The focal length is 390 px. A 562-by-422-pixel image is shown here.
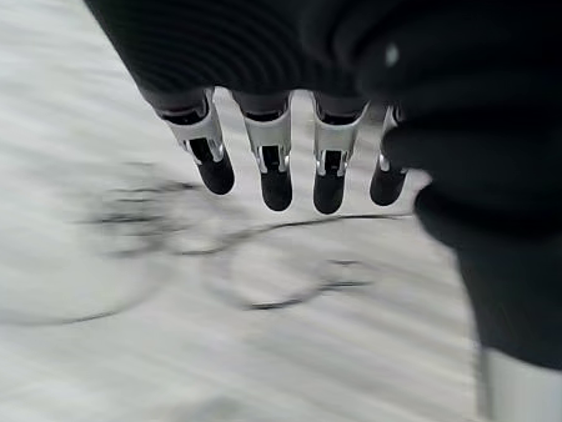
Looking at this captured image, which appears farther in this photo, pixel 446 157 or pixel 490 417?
pixel 490 417

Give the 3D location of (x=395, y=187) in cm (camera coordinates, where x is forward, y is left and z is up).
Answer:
(17.2, -5.1, 1.0)

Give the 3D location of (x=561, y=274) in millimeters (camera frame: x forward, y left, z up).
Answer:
(61, -47, -10)

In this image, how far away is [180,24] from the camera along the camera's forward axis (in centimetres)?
7.3

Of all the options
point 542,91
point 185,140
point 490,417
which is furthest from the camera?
point 185,140

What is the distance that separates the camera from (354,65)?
0.066 meters

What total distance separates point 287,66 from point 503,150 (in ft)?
0.139

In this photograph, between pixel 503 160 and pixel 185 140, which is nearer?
pixel 503 160

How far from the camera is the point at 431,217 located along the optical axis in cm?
7.2

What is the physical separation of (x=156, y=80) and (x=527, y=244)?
80 millimetres

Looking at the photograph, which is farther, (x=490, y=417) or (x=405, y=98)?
(x=490, y=417)

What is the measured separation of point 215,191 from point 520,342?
149 millimetres

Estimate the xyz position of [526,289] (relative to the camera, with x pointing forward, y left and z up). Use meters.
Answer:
(0.067, -0.045, -0.014)

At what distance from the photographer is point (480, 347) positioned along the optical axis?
8.7 centimetres

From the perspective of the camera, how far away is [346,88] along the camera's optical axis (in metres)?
0.083

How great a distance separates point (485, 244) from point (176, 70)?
6.9 cm

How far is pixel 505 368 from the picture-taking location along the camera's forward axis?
3.27 inches

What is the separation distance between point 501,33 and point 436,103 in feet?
0.045

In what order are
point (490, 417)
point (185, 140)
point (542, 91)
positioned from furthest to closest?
point (185, 140) > point (490, 417) > point (542, 91)

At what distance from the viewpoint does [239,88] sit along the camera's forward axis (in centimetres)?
8.7

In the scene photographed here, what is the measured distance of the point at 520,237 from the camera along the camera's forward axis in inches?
2.38

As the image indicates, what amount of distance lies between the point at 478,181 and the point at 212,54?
0.053 m

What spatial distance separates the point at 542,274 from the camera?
63 mm
